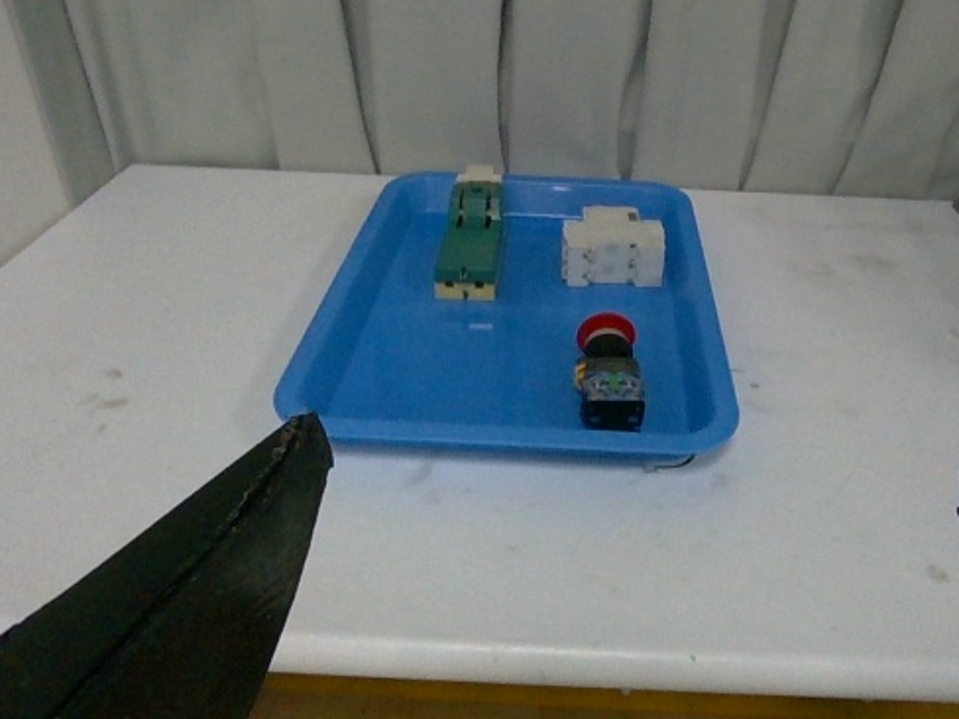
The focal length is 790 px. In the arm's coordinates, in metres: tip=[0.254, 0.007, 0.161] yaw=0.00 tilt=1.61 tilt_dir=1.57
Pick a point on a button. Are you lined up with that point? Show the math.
Button: at (612, 368)
Going straight down, the gripper lands: below the image
Error right in the image ~ 0.028 m
Error up in the image ~ 0.300 m
Image right, in the arm's axes = (cos(yaw), sin(yaw)) = (cos(0.00), sin(0.00)) = (1.000, 0.000)
Image up, in the arm's axes = (-sin(yaw), cos(yaw)) = (0.000, 1.000)
Move = error right * image right + error up * image up = 0.028 * (1.000, 0.000) + 0.300 * (0.000, 1.000) = (0.028, 0.300) m
Goal = tip + move = (0.254, 0.007) + (0.028, 0.300) = (0.282, 0.307) m
Distance to move = sqrt(0.028**2 + 0.300**2) = 0.301 m
Lined up (within 0.02 m)? 0.301 >= 0.02, so no
